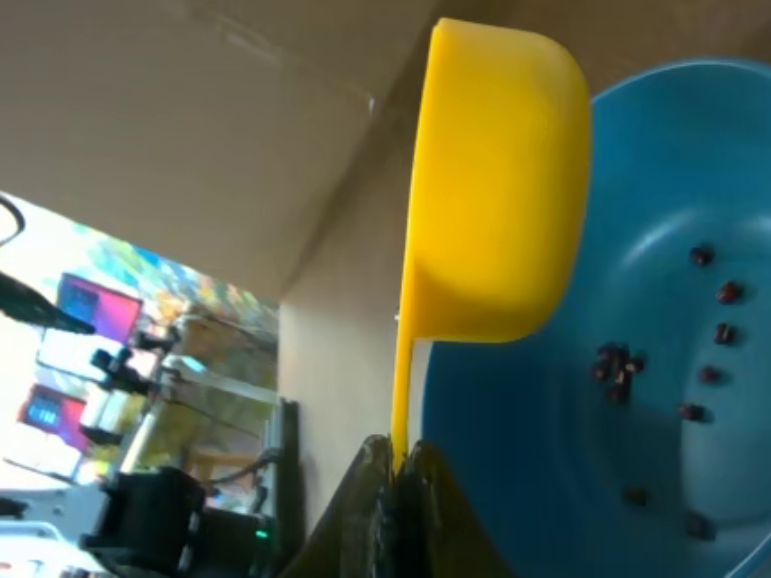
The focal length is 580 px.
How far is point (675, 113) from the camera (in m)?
0.194
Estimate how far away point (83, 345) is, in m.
2.654
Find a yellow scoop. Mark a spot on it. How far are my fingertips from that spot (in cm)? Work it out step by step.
Where the fingertips would meet: pixel (407, 467), depth ≈ 9.5 cm
Yellow scoop: pixel (499, 182), depth ≈ 10.1 cm
Ahead = object depth − fingertip depth = 10.1 − 9.5 = 0.6 cm
Right of the fingertips ≈ 1.6 cm
Down from the fingertips ≈ -4.7 cm
Total distance = √(ahead² + right² + down²) = √(0.6² + 1.6² + (-4.7)²) = 5.0 cm
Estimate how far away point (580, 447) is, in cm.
23.2
